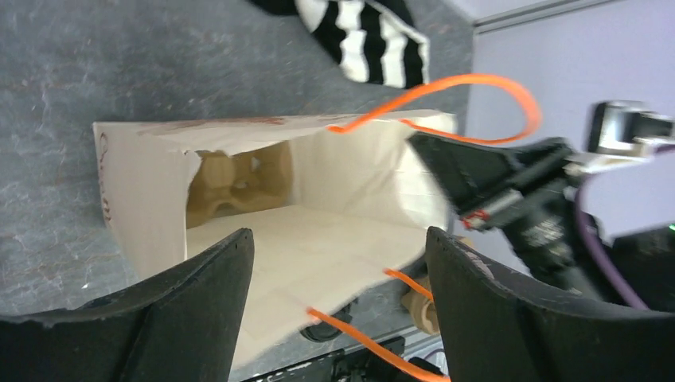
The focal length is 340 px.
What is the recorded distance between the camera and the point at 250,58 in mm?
446

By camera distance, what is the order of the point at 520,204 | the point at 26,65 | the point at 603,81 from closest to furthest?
the point at 520,204 → the point at 26,65 → the point at 603,81

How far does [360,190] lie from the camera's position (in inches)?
13.89

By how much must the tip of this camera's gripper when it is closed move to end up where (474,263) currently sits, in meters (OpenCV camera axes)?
(0.041, 0.002, -0.047)

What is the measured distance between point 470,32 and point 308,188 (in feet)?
2.117

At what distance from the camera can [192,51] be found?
0.396 meters

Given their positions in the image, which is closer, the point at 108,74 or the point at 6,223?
the point at 6,223

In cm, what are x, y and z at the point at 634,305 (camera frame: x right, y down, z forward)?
(20.7, 8.1, 24.1)

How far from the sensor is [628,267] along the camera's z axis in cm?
24.2

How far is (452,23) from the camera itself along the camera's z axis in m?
0.756

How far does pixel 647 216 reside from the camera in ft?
2.027

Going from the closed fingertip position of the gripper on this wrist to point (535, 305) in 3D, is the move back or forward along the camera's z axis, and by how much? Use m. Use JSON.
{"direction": "back", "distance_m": 0.080}

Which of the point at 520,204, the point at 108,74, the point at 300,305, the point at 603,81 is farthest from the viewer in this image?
the point at 603,81

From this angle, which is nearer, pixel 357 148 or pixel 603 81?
pixel 357 148

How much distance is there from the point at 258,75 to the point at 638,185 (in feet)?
2.279

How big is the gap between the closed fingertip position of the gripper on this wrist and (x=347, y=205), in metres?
0.219

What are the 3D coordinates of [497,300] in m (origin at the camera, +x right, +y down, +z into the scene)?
(0.036, 0.025, 0.080)

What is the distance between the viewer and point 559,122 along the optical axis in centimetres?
72.6

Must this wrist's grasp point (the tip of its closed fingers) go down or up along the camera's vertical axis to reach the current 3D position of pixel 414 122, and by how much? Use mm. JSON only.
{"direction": "up", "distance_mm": 77}

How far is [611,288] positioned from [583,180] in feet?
0.285

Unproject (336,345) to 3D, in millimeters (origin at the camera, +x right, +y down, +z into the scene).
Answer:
(-12, 271, 605)

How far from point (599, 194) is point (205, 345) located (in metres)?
0.790

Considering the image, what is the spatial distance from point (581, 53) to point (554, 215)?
622 millimetres

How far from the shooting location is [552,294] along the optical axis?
79 millimetres

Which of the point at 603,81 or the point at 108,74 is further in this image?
the point at 603,81

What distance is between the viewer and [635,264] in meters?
0.239

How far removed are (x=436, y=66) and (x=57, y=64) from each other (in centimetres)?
64.0
